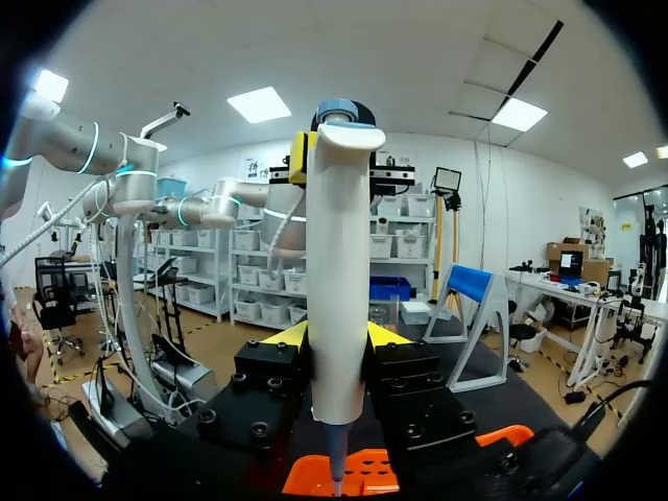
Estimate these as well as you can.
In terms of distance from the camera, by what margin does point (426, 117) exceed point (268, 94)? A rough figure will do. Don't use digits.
thirty-five centimetres
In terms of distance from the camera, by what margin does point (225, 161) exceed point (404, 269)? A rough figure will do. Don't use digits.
forty-five centimetres
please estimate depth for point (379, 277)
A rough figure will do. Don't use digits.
two hundred sixty-four centimetres
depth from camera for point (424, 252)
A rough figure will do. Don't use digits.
two hundred fifty-four centimetres
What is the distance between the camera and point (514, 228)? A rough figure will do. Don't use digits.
two hundred forty centimetres
